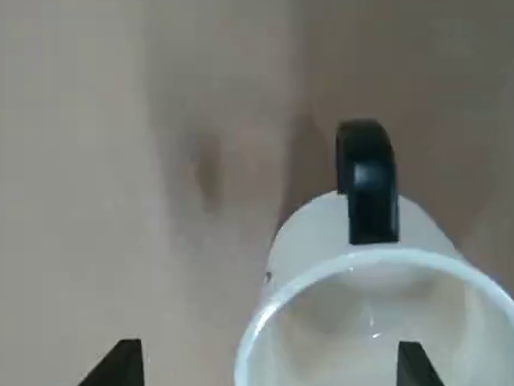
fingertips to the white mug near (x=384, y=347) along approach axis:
2in
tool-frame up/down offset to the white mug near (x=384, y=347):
1in down
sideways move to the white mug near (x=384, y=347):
2in right
